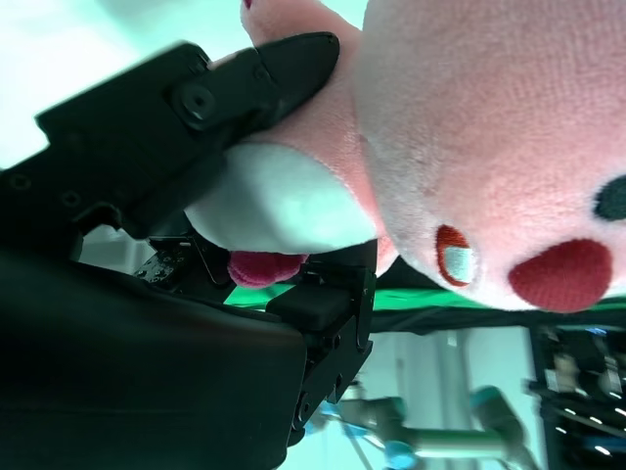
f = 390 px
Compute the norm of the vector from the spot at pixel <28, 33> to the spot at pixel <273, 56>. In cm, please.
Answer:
About 25.9 cm.
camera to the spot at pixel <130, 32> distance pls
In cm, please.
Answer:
Depth: 24.3 cm.
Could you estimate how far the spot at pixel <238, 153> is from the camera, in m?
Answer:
That's 0.078 m.
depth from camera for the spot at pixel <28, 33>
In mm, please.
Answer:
Maybe 243 mm.
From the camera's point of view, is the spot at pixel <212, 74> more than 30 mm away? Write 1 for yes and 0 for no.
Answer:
1
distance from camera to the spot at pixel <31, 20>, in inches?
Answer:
Its depth is about 9.2 in.
